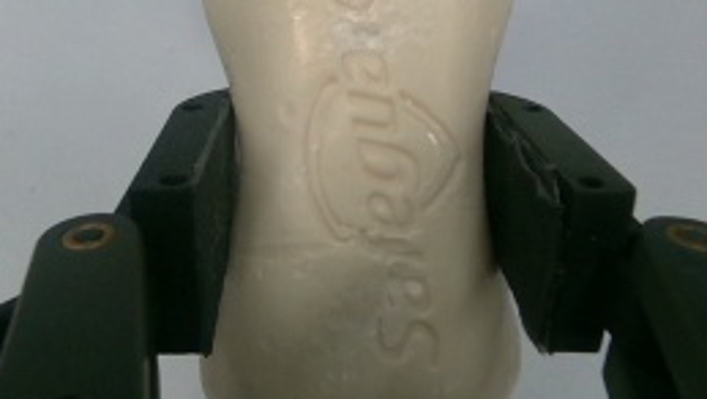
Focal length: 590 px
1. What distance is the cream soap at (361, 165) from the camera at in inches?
Approximately 3.2 inches.
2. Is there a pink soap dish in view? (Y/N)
N
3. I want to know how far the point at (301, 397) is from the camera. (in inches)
I'd say 3.2 inches.
